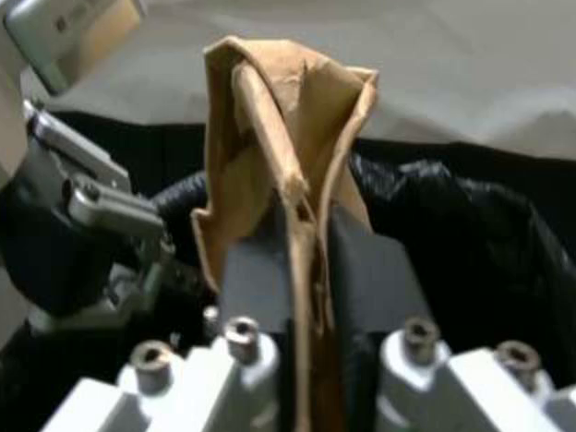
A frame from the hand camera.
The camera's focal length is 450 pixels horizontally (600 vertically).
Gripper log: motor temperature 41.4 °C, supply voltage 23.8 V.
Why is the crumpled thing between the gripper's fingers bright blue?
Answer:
It isn't blue; the crumpled thing between the fingers is brown.
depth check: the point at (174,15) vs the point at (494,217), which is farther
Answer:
the point at (174,15)
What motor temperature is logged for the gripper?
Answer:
41.4 °C
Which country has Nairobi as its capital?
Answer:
Nairobi is the capital of Kenya.
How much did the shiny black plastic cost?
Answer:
The photo can't show what the black plastic cost.
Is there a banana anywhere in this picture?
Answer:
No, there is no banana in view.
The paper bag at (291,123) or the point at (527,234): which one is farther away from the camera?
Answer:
the point at (527,234)
